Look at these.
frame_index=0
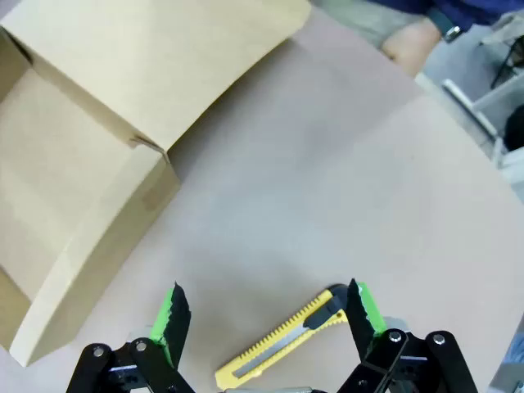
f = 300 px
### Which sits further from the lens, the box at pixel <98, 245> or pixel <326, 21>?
Pixel <326, 21>

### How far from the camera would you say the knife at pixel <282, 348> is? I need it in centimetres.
23.9 cm

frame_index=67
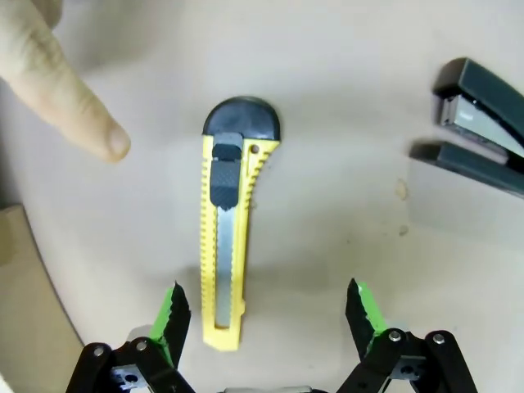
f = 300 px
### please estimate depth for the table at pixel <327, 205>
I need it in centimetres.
14.9 cm

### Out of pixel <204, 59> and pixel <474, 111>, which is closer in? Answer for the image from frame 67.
Pixel <474, 111>

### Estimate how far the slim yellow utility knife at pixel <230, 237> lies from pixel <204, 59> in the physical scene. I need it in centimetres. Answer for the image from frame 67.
9.3 cm

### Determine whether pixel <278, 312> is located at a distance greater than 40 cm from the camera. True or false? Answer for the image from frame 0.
False

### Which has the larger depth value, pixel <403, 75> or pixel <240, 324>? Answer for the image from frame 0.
Pixel <403, 75>

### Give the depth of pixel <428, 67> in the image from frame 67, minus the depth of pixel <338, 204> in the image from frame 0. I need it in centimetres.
-14.5 cm

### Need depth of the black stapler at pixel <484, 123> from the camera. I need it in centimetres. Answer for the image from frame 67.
11.0 cm

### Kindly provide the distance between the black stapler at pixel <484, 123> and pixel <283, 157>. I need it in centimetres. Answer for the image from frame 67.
10.3 cm

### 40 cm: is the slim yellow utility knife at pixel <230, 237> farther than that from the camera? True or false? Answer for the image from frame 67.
False

